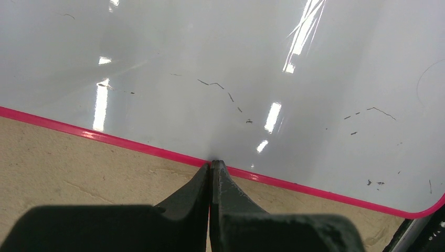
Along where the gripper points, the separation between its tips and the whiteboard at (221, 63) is 35 mm.
